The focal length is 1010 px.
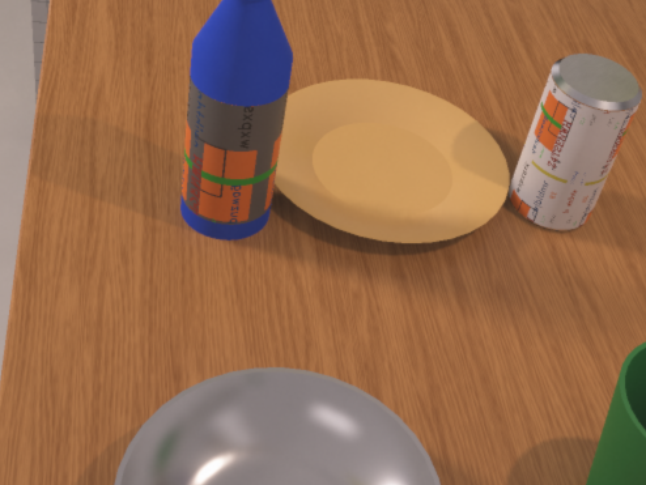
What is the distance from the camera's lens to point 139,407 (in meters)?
0.593

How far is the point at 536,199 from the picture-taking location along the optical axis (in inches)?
29.22

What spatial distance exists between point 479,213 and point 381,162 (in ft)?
0.301

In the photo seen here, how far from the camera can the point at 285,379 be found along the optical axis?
0.580m

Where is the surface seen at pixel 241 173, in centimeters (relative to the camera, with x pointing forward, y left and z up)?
(66.0, 5.3, 4.5)

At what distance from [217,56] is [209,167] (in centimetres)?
8.3

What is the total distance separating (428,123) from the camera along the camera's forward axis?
0.817m

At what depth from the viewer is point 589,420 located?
2.075ft

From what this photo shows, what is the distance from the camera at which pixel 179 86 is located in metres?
0.818

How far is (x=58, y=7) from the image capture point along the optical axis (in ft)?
2.866

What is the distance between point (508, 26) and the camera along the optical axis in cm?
96.7

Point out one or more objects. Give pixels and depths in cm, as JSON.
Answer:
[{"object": "bottle", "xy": [236, 106], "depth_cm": 62.1}, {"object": "can", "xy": [573, 140], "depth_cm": 69.7}]

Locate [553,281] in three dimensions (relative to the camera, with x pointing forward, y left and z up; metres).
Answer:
(0.719, -0.166, -0.028)

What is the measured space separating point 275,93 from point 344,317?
0.153 m
